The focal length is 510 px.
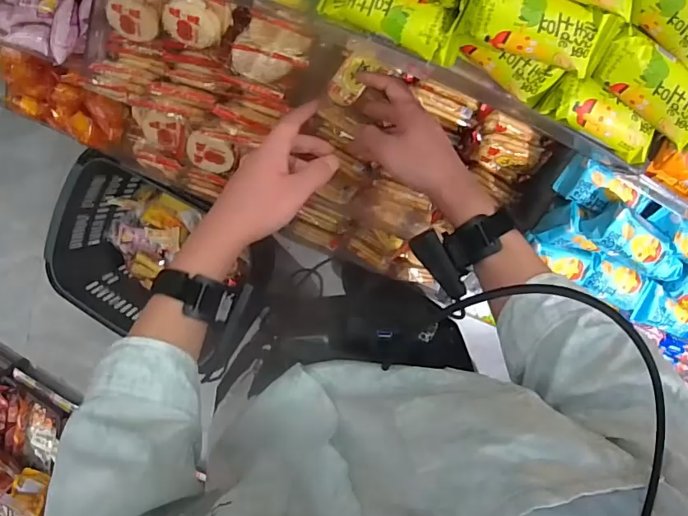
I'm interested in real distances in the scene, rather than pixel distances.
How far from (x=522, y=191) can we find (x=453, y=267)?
0.685 feet

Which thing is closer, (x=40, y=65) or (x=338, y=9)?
(x=338, y=9)

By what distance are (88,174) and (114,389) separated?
0.87 meters

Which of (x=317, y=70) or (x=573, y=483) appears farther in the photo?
(x=317, y=70)

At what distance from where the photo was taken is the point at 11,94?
76.7cm

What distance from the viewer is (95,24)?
0.54 meters

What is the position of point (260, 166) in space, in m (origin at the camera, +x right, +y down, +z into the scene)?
(-0.072, -0.079, 0.432)

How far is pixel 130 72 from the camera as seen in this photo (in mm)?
566

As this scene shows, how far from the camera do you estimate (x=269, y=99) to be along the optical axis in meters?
0.59

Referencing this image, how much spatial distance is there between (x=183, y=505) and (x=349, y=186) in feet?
1.34

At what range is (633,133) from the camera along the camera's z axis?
348 millimetres

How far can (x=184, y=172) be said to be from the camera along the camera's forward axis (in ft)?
2.54

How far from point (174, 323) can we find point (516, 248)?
0.29m

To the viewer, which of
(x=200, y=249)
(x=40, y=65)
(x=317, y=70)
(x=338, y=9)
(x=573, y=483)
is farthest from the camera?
(x=40, y=65)

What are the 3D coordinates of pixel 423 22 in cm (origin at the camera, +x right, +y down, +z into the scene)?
(5.9, -17.2, 34.0)

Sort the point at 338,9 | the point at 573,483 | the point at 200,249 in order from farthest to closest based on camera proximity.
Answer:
1. the point at 200,249
2. the point at 338,9
3. the point at 573,483

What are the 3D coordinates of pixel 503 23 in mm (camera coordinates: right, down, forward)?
(109, -159, 305)

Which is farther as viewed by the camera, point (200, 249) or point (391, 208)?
point (391, 208)

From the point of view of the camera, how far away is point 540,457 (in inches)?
10.37

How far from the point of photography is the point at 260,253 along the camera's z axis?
104.7cm

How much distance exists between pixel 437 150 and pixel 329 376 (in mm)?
226

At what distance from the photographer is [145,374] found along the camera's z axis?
35.6 cm

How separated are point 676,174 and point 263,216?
35.4cm
